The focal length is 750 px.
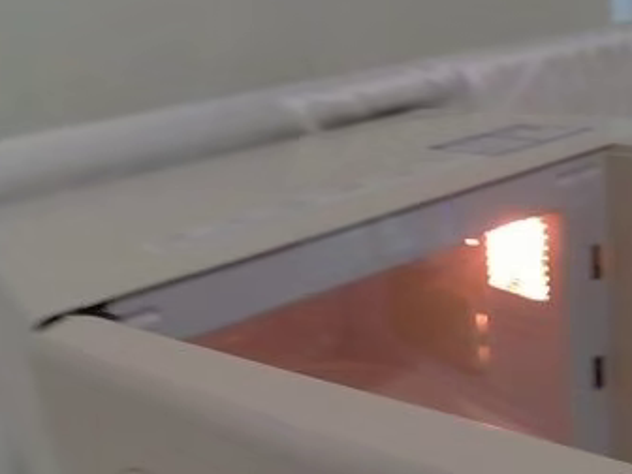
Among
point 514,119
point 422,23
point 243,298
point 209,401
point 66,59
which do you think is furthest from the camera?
point 422,23

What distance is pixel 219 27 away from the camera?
729mm

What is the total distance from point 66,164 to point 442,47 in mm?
511

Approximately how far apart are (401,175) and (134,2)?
36.7cm

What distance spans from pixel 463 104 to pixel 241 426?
1.914 feet

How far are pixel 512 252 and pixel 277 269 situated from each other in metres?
0.197

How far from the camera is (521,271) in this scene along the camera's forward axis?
1.527 feet

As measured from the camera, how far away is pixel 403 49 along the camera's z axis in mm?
865

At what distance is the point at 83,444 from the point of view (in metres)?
0.278

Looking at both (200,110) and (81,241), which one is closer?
(81,241)

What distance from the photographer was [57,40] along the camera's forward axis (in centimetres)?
64.5

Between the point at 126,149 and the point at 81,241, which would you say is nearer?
the point at 81,241

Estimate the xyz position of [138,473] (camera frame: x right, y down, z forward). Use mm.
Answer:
(-60, 81, 251)

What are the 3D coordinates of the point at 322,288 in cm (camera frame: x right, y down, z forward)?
(0.3, 2.4, 34.3)

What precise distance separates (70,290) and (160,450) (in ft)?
0.316

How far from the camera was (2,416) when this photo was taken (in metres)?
0.565

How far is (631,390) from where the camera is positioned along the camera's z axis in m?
0.484

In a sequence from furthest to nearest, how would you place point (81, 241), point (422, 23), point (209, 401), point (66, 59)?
point (422, 23)
point (66, 59)
point (81, 241)
point (209, 401)

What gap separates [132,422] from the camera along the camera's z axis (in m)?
0.243

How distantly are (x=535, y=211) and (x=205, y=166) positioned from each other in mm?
257

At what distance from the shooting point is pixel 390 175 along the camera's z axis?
17.29 inches

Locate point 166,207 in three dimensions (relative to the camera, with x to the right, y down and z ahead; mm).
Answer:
(-87, -17, 439)

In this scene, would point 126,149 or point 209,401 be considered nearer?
point 209,401
